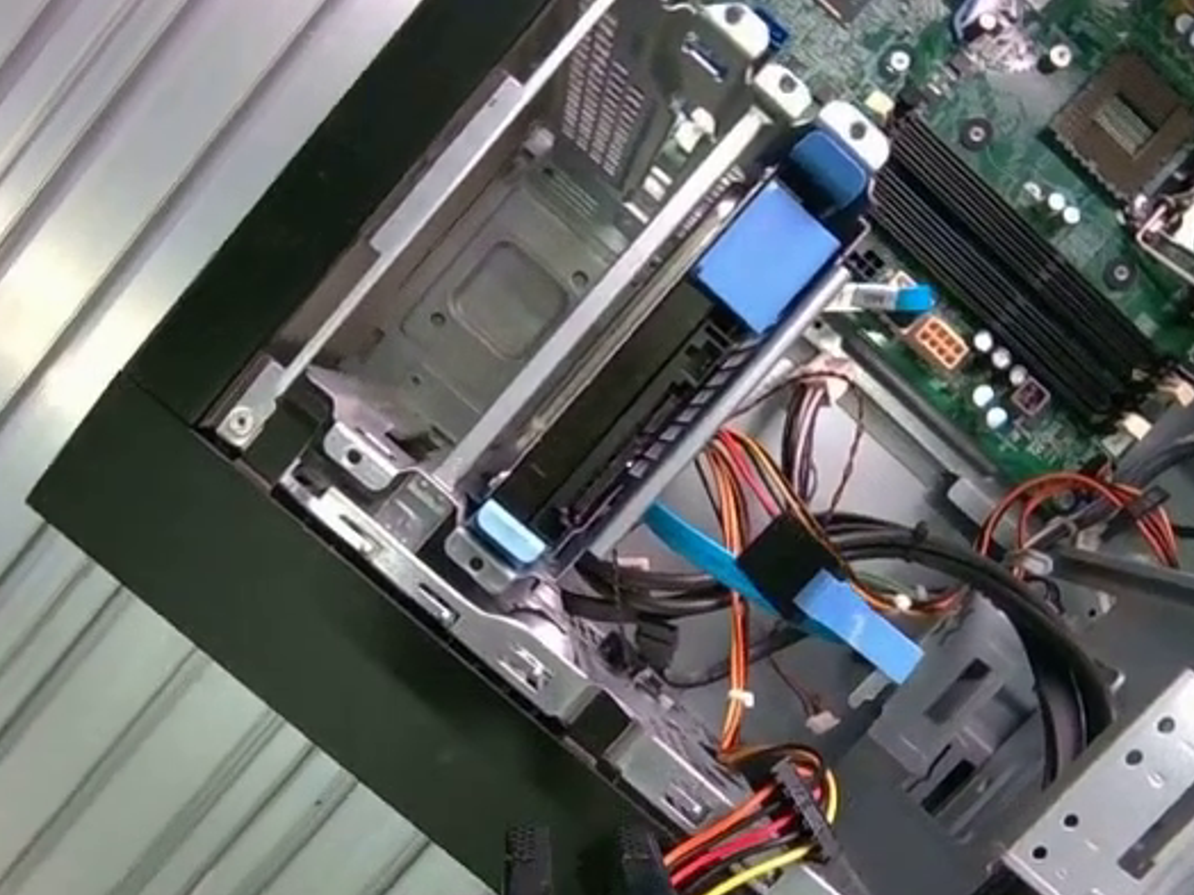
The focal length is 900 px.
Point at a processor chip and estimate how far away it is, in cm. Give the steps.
Position in the image: (1126, 124)
Edge pixels: (1086, 167), (1168, 85)
Size in the image = sqrt((1168 - 1086)^2 + (167 - 85)^2) = 116 px
Real size ≈ 4.1 cm
Distance from the camera = focal length * real size / size in the image = 900 * 4.1 / 116 = 31.8 cm
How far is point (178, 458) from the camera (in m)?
0.189
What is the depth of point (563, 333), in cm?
20.5
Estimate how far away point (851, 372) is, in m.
0.348
